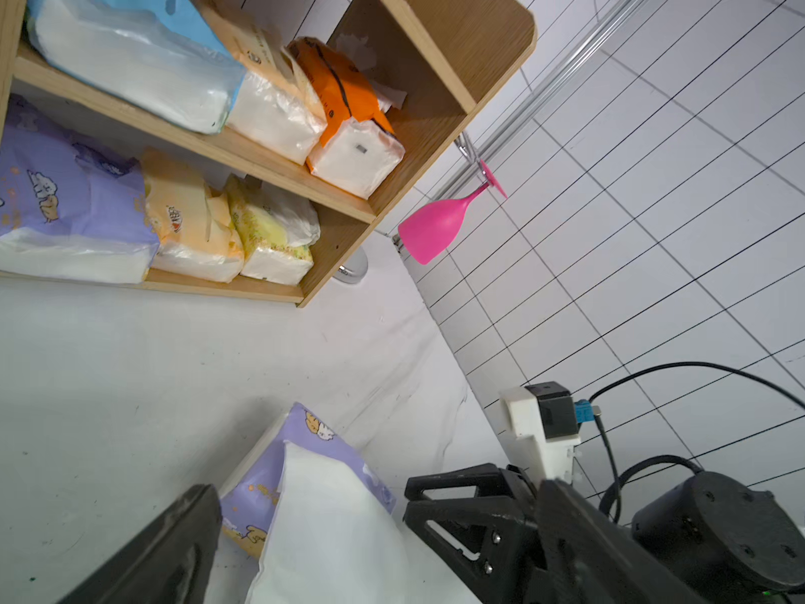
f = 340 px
Left or right of the gripper: the purple pack located at column 68, row 225?
Answer:
left
What's the approach-axis offset to the purple pack located at column 68, row 225 from the fingertips? Answer in centimeters. A rough figure will do.
Answer:
about 18 centimetres
camera view, up or down, to get the fingers pointed at the purple pack located at column 68, row 225
Answer:
up
